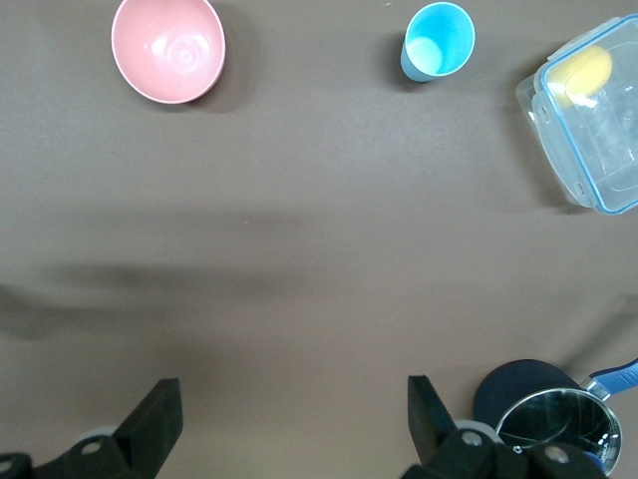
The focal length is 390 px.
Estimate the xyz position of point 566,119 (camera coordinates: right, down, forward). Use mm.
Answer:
(298, -148, 463)

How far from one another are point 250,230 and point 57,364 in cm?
37.5

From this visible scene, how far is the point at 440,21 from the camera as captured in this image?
45.2cm

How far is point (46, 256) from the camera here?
0.560m

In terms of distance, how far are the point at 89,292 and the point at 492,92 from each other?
63.9 cm

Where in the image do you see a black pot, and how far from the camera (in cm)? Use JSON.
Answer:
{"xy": [547, 413], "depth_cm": 55.6}

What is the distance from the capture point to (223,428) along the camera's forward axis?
0.611 meters

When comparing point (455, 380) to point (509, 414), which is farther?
point (455, 380)

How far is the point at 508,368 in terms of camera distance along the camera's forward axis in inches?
22.51

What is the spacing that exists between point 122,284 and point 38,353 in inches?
7.12

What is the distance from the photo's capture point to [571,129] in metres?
0.466

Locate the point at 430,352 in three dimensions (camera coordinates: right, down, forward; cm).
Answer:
(16.4, 16.9, 58.2)

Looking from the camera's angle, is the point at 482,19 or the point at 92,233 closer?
the point at 482,19

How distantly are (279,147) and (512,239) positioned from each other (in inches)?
13.91

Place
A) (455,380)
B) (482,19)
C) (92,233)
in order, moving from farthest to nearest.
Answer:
(455,380)
(92,233)
(482,19)

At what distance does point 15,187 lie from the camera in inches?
21.28

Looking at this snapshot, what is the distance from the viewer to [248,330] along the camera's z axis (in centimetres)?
57.8

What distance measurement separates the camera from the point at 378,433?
2.004ft
